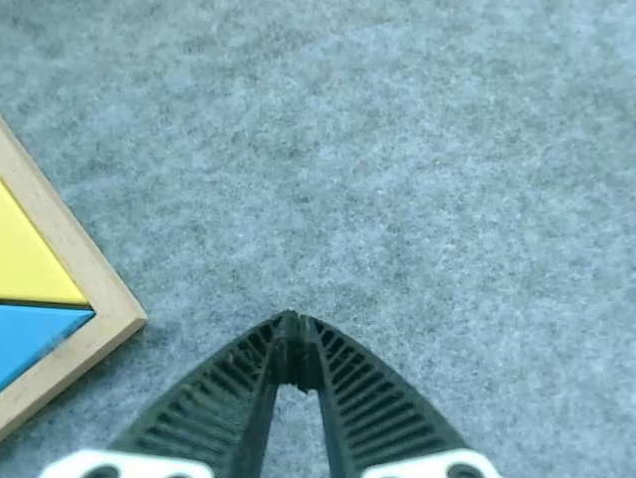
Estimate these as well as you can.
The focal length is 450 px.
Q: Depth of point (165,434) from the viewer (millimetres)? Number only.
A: 84
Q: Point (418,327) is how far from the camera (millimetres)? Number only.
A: 142
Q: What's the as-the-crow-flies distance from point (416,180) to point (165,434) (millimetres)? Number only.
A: 108
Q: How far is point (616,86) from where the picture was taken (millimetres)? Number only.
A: 158
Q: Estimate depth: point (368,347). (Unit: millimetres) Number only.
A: 142
